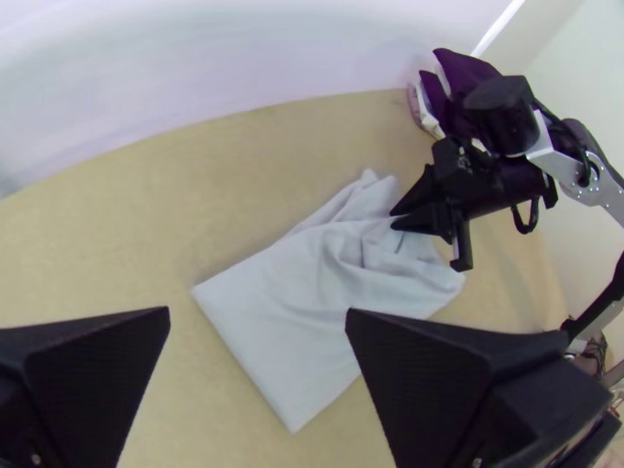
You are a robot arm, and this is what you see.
Tell me the distance from the viewpoint to the spot at [379, 182]. (in millimetres)
Around 424 mm.
Looking at this photo, what's the depth of the spot at [497, 191]? (in millimetres)
Depth: 259 mm.
The spot at [380, 403] vs the spot at [181, 41], which is nearer the lens?
It's the spot at [380, 403].
Range to the spot at [155, 448]? (in millimetres)
That's 231 mm.
